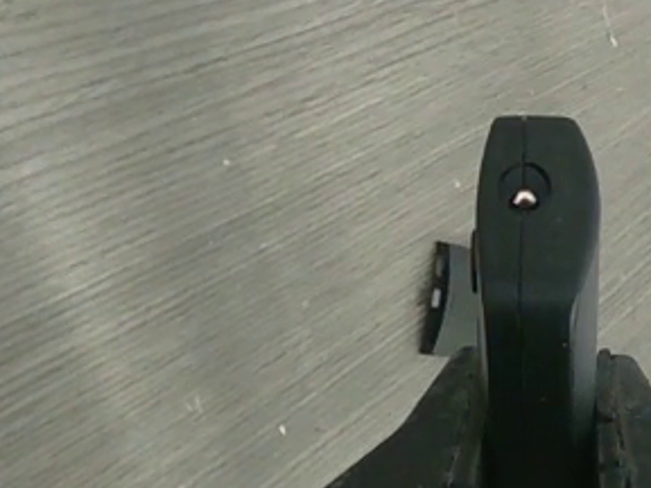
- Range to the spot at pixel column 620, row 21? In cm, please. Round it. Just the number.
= 41
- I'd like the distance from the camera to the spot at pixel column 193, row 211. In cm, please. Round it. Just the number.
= 26
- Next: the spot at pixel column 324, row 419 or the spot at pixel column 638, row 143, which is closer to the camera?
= spot at pixel column 324, row 419
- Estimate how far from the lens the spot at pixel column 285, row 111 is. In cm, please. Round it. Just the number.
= 28
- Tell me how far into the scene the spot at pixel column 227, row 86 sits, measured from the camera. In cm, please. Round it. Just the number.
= 26
